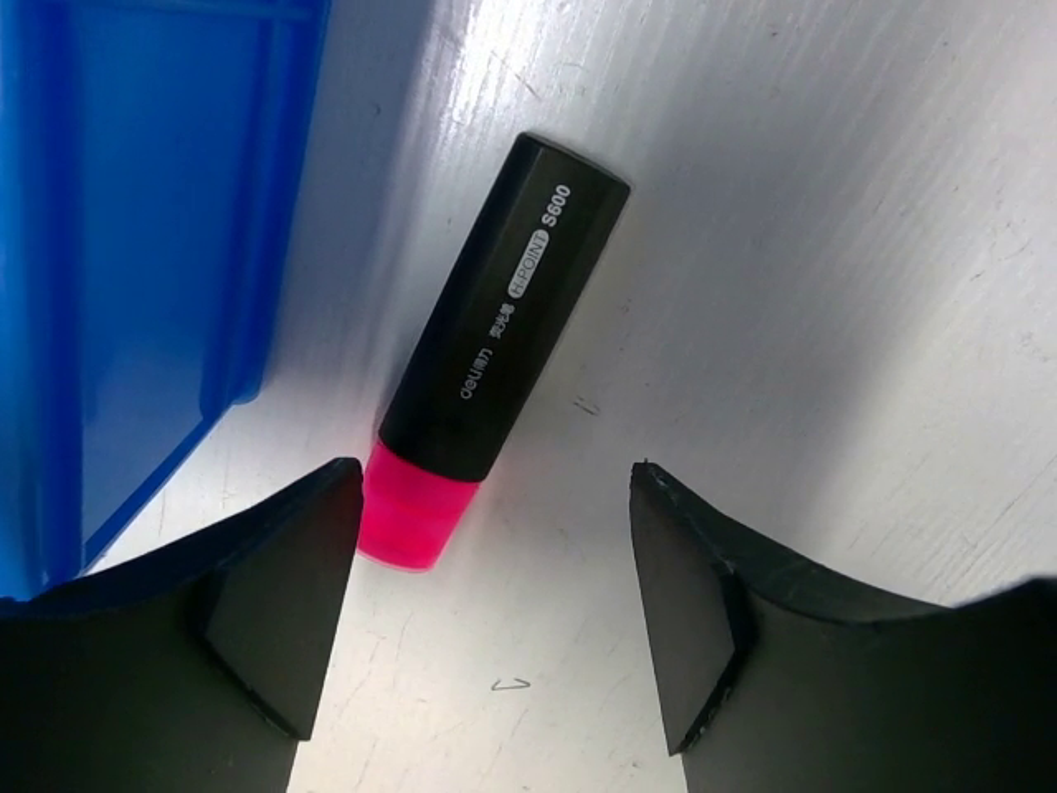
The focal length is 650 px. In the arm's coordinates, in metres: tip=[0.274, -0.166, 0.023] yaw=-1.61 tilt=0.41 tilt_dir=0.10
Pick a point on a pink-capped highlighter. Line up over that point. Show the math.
Pink-capped highlighter: pixel (537, 238)
Where the gripper would land: (493, 472)
Error right in the picture ≈ 0.009 m
Error up in the picture ≈ 0.054 m
Picture right, in the arm's axes = (cos(yaw), sin(yaw)) = (cos(-1.61), sin(-1.61)) = (-0.039, -0.999)
Picture up, in the arm's axes = (-sin(yaw), cos(yaw)) = (0.999, -0.039)
Move = error right × picture right + error up × picture up = 0.009 × (-0.039, -0.999) + 0.054 × (0.999, -0.039) = (0.054, -0.011) m
New position = tip + move = (0.274, -0.166) + (0.054, -0.011) = (0.328, -0.177) m
Length of the move = √(0.054² + (-0.011)²) = 0.055 m
Lined up before moving (within 0.02 m)? 0.055 ≥ 0.02, so no
